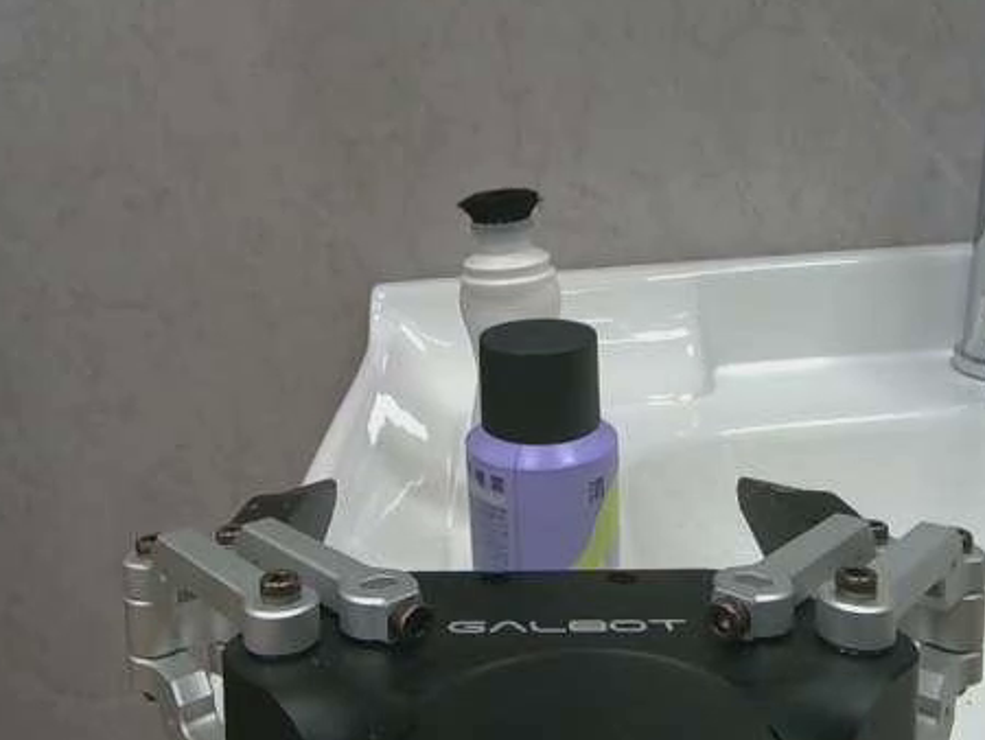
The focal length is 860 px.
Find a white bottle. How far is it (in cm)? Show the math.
Position in the image: (504, 283)
Endpoints: (463, 273), (548, 253)
Size in the image = √((548 − 463)² + (273 − 253)²) = 87 px
Actual size ≈ 3.6 cm
Depth = focal length × actual size / size in the image = 860 × 3.6 / 87 = 35.6 cm
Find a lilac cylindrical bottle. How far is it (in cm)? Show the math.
Position in the image: (541, 447)
Endpoints: (467, 445), (618, 445)
Size in the image = 618 − 467 = 151 px
Actual size ≈ 4.2 cm
Depth = focal length × actual size / size in the image = 860 × 4.2 / 151 = 23.9 cm
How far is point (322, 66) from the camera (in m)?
0.554
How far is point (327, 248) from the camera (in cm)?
58.0
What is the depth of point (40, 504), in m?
0.621
